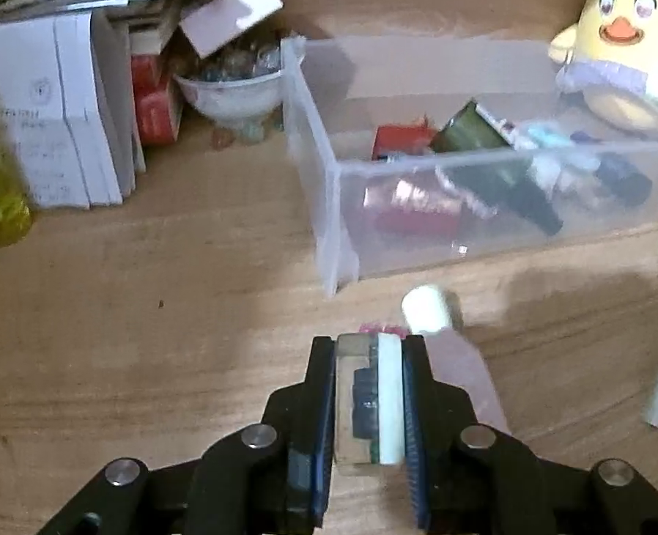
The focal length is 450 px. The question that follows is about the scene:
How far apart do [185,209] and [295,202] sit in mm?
72

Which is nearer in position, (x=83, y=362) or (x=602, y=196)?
(x=83, y=362)

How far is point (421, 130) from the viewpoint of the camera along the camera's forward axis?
1.081 feet

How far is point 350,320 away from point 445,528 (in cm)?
15.7

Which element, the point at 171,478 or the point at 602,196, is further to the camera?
the point at 602,196

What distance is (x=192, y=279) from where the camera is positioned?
241mm

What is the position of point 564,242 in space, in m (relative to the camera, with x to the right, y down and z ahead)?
(0.150, -0.014, 0.260)

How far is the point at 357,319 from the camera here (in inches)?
8.81

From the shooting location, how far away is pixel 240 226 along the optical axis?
0.269m

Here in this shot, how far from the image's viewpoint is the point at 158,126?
0.301 m

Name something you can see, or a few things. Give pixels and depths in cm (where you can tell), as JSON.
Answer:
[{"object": "bowl", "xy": [232, 94], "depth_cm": 30.0}, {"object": "small flat white-and-dark case", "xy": [364, 403], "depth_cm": 10.3}, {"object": "white cap", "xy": [424, 310], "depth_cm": 20.4}, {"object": "clear plastic bin", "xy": [327, 174]}]

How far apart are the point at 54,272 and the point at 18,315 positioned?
0.121 feet

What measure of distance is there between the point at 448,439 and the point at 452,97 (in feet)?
1.042

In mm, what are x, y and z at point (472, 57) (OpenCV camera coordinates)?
(110, -163, 311)

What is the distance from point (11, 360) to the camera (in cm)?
19.8

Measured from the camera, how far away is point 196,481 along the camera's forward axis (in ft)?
0.231

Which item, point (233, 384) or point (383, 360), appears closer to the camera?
point (383, 360)

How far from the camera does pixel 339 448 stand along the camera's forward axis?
97 mm
